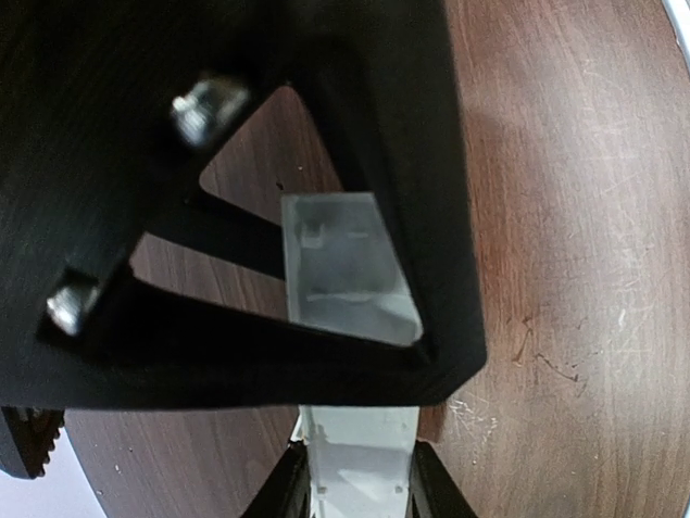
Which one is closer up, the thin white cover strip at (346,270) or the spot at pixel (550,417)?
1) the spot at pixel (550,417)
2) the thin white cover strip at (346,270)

2

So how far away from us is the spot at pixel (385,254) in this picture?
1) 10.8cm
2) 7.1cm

2

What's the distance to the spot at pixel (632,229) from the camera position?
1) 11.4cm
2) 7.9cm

1

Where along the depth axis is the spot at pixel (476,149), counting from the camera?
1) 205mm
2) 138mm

2

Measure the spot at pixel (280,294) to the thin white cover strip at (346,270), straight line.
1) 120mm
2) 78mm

1

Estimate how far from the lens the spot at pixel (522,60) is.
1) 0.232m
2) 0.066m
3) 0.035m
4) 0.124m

4

